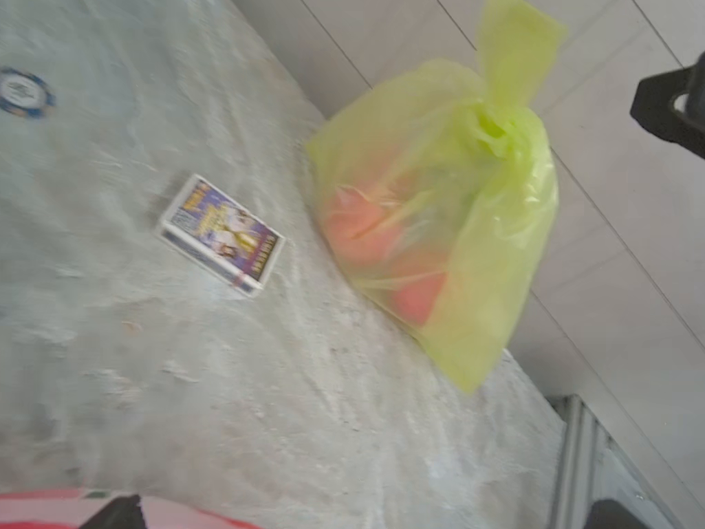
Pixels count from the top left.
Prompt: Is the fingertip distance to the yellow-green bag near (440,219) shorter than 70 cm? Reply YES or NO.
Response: YES

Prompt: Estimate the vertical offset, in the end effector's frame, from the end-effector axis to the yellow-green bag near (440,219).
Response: down: 7.3 cm

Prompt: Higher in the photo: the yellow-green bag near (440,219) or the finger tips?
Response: the yellow-green bag near (440,219)

